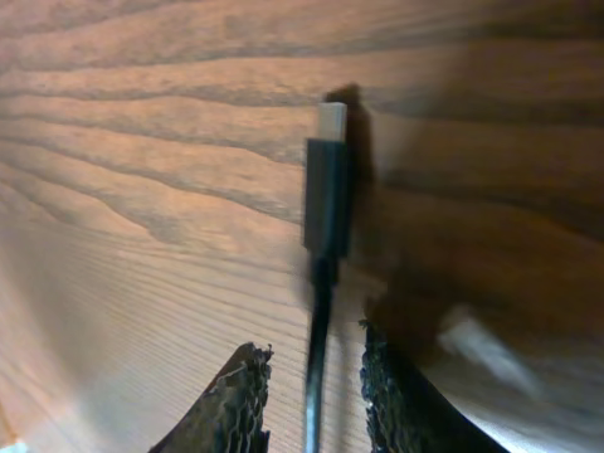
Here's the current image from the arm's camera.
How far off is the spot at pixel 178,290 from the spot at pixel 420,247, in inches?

3.8 in

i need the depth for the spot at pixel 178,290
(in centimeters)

Around 14.6 cm.

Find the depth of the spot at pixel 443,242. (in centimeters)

The depth is 7.6 cm.

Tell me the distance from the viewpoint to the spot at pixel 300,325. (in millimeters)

I'd say 110 mm.

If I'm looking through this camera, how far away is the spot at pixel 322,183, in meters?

Somewhere near 0.082 m.

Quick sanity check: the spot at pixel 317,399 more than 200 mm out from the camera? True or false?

False.

